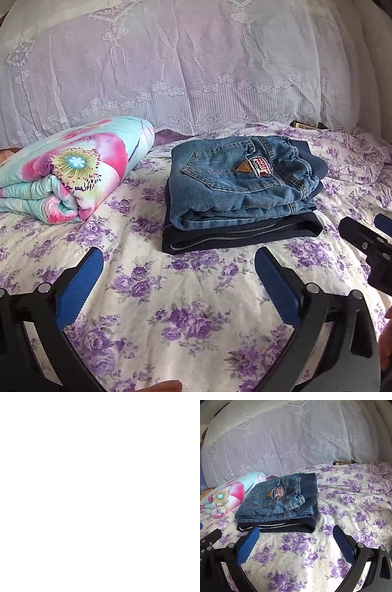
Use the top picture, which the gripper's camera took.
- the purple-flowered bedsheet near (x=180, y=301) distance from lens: 6.4in.
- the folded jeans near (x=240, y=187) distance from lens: 9.6in.
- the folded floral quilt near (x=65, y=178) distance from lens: 8.7in.
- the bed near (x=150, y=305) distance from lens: 6.1in.
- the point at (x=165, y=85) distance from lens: 20.4in.
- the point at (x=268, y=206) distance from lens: 8.5in.
